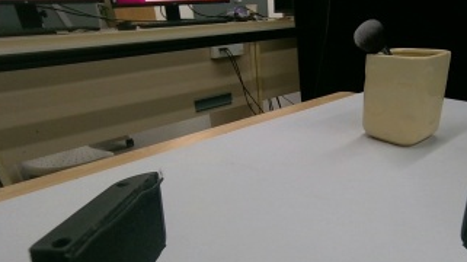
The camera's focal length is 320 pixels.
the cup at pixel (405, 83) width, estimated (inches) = 3.9
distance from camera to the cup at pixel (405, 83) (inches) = 14.4
